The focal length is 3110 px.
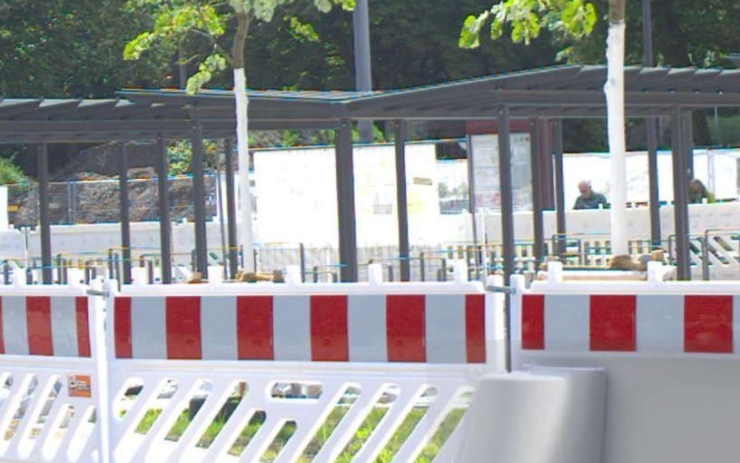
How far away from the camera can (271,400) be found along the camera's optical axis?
22.8 metres

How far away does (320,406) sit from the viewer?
74.7 ft

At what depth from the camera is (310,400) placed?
2272 centimetres

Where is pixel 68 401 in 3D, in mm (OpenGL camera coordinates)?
(-2269, -1274, -23365)

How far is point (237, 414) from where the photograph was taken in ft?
71.2

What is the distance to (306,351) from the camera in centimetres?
1197

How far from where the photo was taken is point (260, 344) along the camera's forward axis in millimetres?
12106

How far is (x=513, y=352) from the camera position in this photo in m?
11.1

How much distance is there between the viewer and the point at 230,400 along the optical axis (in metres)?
22.7

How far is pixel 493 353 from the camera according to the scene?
1131 cm

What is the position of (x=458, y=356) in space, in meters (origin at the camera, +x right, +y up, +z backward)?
(0.32, -0.45, -11.37)
